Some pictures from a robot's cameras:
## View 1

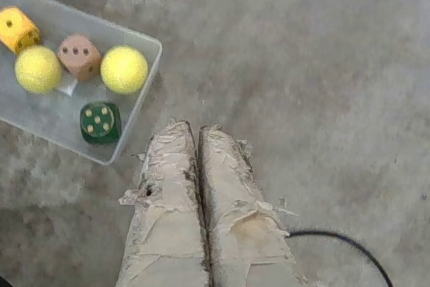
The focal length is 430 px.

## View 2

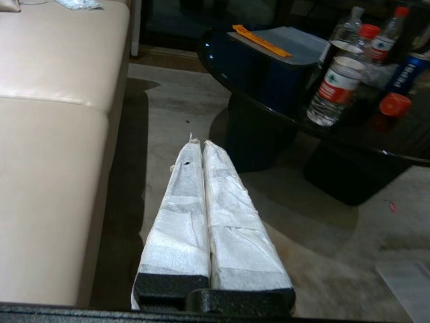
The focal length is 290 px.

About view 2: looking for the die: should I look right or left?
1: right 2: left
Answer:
1
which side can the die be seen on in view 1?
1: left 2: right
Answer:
1
